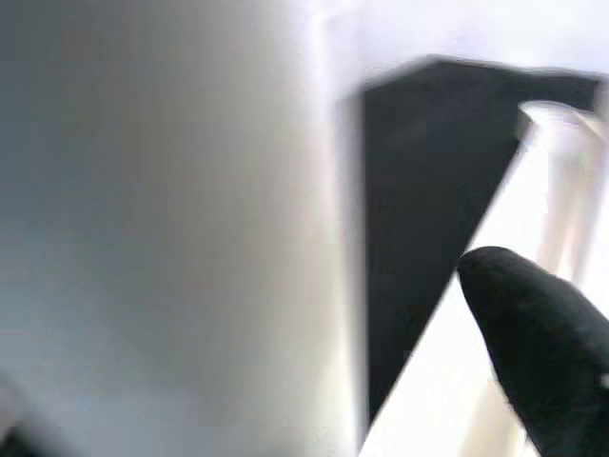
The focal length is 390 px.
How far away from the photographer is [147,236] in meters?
0.083

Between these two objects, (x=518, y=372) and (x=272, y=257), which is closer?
(x=518, y=372)

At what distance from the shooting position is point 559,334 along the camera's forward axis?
6.7 cm

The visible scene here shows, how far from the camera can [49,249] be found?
7.8 cm

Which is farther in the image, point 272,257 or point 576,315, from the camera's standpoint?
point 272,257

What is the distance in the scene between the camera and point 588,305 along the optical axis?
0.073 metres

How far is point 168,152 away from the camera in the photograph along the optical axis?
0.081m

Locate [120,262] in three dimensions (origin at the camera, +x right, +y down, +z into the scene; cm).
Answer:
(-4.0, 0.8, 8.3)

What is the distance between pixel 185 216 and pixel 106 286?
0.076 ft

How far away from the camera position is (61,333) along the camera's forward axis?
88 mm

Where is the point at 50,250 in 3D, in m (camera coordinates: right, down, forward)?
(-0.051, 0.005, 0.078)

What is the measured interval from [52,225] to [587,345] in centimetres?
9.9

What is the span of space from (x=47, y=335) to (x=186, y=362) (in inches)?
1.29

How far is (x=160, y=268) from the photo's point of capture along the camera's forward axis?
0.286 ft

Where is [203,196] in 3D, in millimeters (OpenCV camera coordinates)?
(-23, -6, 87)

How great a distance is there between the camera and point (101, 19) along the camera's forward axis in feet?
0.224

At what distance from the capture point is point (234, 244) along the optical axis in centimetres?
9.5

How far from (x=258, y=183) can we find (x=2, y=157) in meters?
0.051

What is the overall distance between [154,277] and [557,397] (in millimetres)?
82
